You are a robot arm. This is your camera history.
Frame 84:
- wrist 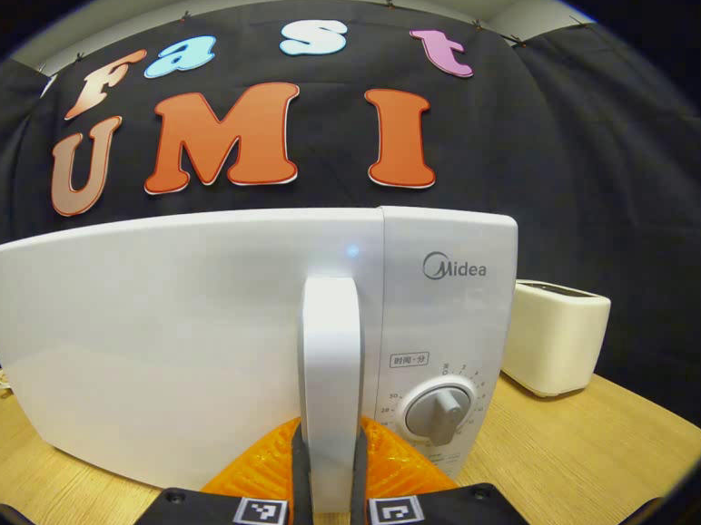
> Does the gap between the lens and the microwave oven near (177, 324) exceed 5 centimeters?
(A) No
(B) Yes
(B)
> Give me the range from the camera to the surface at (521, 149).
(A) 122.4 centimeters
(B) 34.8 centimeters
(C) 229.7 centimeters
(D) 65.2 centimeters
(D)
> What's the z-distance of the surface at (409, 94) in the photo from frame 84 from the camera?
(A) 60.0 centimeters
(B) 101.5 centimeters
(A)
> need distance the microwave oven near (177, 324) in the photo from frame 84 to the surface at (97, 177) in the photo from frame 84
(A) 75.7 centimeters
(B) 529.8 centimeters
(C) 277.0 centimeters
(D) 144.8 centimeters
(A)
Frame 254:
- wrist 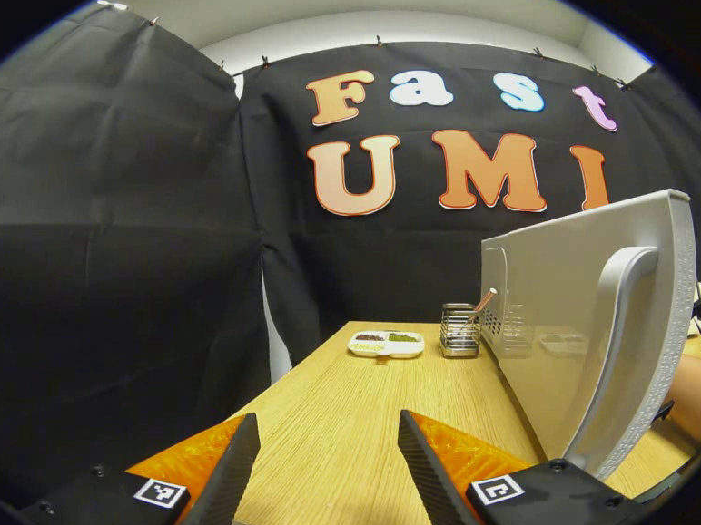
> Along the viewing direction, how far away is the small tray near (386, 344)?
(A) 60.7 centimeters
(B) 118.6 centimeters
(A)
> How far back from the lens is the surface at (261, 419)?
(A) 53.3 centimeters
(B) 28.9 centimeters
(B)
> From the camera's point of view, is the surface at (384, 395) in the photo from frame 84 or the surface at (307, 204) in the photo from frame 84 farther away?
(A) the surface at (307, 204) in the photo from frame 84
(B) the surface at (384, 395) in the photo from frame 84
(A)
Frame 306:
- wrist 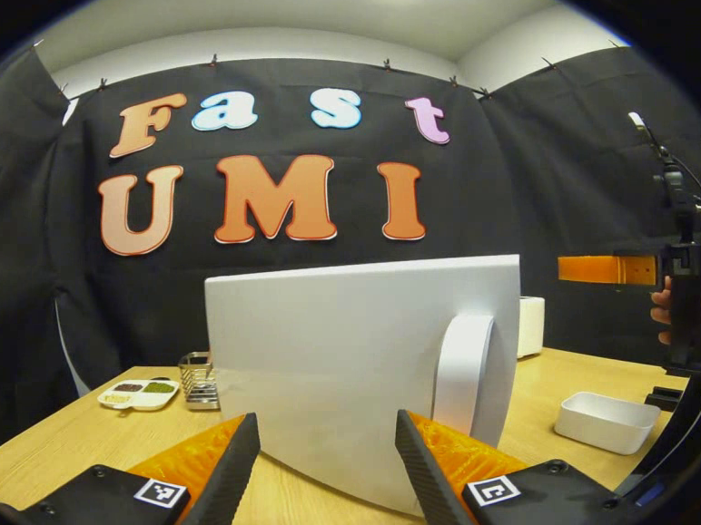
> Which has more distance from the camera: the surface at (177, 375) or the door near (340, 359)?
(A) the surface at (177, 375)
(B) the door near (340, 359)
(A)
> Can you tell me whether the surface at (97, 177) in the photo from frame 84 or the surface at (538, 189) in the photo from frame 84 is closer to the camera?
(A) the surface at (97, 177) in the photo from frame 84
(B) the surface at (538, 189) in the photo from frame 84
(A)
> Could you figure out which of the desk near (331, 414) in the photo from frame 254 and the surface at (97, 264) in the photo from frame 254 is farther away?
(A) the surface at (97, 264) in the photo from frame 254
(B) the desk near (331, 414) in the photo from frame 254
(A)
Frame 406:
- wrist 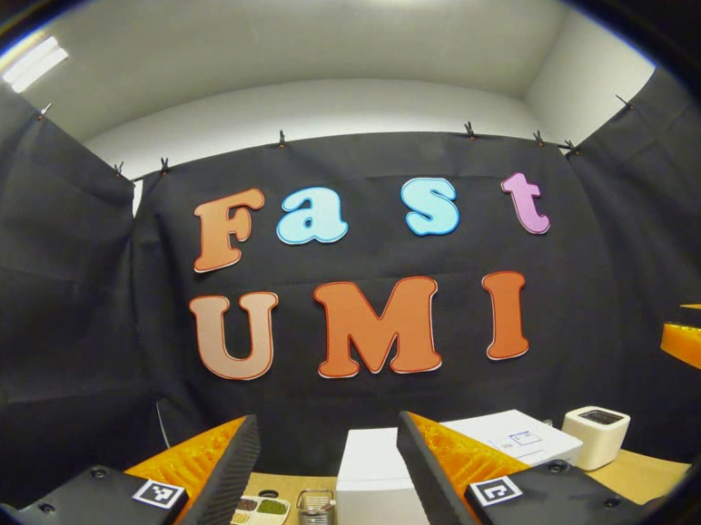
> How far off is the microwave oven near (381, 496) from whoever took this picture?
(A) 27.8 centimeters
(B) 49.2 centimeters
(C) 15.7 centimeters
(A)
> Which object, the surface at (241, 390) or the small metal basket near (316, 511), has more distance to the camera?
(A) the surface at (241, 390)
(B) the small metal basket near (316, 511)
(A)
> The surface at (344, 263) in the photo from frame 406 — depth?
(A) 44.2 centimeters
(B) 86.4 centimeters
(B)
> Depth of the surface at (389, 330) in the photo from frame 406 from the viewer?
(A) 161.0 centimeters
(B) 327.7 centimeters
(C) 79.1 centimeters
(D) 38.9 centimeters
(C)
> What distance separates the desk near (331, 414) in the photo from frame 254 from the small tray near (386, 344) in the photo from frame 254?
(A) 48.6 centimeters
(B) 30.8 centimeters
(B)
